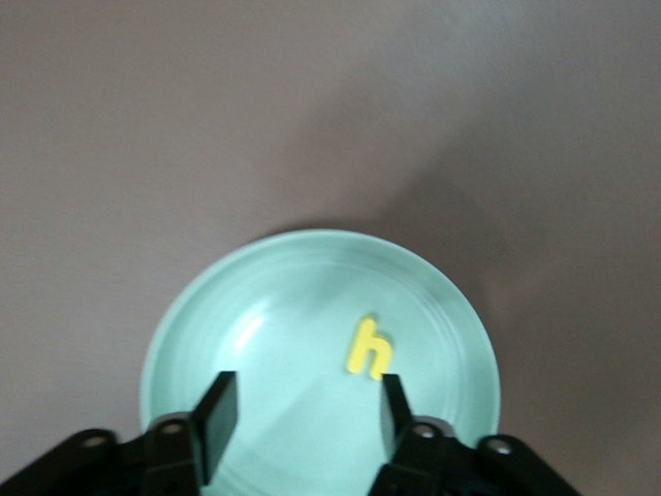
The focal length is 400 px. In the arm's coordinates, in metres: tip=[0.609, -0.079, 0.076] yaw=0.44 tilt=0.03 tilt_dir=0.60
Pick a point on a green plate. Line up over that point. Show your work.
Green plate: at (294, 309)
Spot straight below the gripper: (313, 345)
Offset right in the picture ≈ -0.010 m
Offset up in the picture ≈ 0.023 m
Picture right, in the arm's axes = (cos(yaw), sin(yaw)) = (cos(0.44), sin(0.44)) = (0.905, 0.426)
Picture up, in the arm's axes = (-sin(yaw), cos(yaw)) = (-0.426, 0.905)
Move = offset right × picture right + offset up × picture up = -0.010 × (0.905, 0.426) + 0.023 × (-0.426, 0.905) = (-0.019, 0.017) m
New position = tip + move = (0.609, -0.079) + (-0.019, 0.017) = (0.590, -0.062) m
Length of the move = √((-0.019)² + 0.017²) = 0.025 m
Lined up before the move (within 0.02 m)? 0.025 ≥ 0.02, so no
